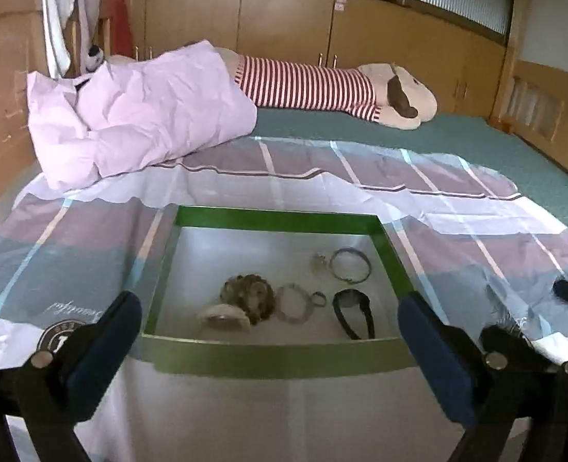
In this photo, of the shallow green-walled box seen at (268,361) and the pink quilt seen at (139,118), the one closer to the camera is the shallow green-walled box.
From the lens, the striped plush toy seen at (320,92) is about 103.6 cm away.
The distance between the lens and pixel (70,207) is 47.3 cm.
The distance from the camera to pixel (420,140) comes out to 95.3 cm.
Pixel (54,70) is at a depth of 52.7 cm.
The depth at pixel (210,174) is 61.7 cm.
Pixel (226,354) has a depth from the camera of 26.4 cm.
